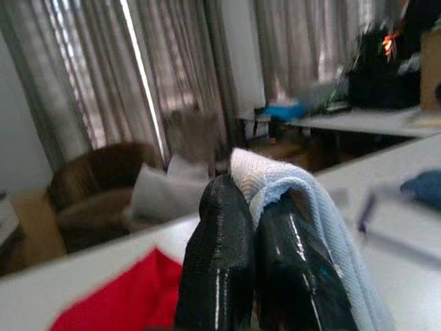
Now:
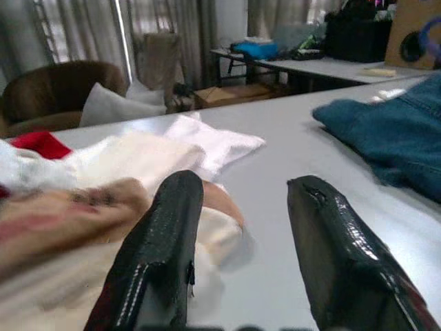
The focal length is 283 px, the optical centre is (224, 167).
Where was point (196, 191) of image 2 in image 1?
on the gripper
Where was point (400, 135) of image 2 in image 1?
out of view
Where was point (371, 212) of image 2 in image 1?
out of view
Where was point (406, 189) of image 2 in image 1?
out of view
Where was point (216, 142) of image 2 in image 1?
hidden
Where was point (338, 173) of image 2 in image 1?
out of view
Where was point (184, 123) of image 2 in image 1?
hidden
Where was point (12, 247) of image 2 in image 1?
out of view
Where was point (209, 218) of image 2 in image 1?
out of view
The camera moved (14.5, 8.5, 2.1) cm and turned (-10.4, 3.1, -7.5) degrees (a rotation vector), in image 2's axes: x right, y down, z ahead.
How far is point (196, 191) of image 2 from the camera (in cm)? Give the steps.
In image 1: it moves with the camera, so can't triangulate
Estimated depth: about 9.0 cm
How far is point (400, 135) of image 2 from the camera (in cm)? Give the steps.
In image 1: out of view, so can't triangulate
Estimated depth: about 41.1 cm
